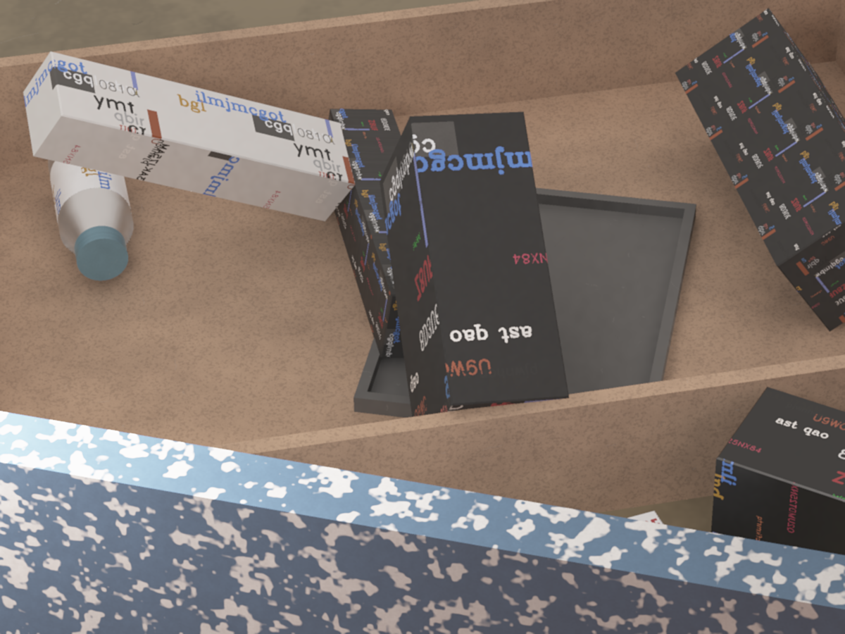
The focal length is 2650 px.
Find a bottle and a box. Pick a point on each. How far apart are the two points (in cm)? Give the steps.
Bottle: pixel (92, 218), depth ≈ 154.2 cm
Box: pixel (470, 265), depth ≈ 136.6 cm
Gap in the image plane ≈ 21.9 cm
Depth gap = 154.2 − 136.6 = 17.6 cm
Straight-line distance = √(gap in the image plane² + depth gap²) = √(21.9² + 17.6²) = 28.1 cm
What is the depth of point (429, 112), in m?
1.694
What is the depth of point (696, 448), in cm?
138.2
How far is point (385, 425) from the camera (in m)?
1.338
